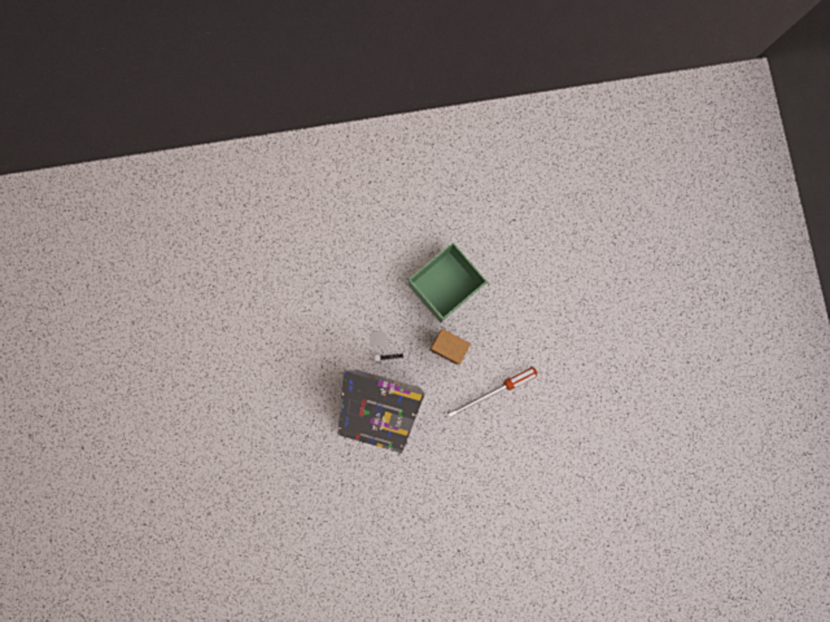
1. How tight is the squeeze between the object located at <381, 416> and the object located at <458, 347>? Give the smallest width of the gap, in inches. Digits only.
1.9
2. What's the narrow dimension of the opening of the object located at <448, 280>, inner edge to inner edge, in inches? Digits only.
2.4
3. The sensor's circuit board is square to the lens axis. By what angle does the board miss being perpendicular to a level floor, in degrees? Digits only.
84
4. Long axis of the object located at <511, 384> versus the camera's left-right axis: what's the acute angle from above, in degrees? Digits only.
27
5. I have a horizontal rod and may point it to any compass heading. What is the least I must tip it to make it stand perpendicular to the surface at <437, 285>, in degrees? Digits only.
90
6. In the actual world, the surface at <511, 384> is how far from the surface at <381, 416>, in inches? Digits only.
7.2
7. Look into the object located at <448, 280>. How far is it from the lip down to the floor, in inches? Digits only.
2.2
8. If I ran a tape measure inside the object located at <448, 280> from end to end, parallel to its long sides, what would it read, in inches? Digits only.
2.7
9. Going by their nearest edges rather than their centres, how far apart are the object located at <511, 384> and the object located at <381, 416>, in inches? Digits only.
1.7
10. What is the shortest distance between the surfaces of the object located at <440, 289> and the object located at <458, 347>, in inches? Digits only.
0.4
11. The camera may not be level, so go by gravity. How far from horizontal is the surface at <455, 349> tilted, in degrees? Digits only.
0
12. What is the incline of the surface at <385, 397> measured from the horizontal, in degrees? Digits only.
62
